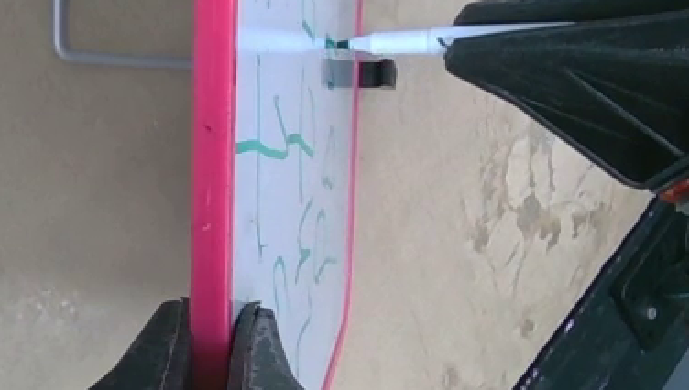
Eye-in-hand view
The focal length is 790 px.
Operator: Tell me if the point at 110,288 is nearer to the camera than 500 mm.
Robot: yep
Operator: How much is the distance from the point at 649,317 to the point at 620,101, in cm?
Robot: around 39.4 cm
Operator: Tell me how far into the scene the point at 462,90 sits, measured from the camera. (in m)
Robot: around 0.470 m
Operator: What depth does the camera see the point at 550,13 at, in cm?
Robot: around 26.1 cm
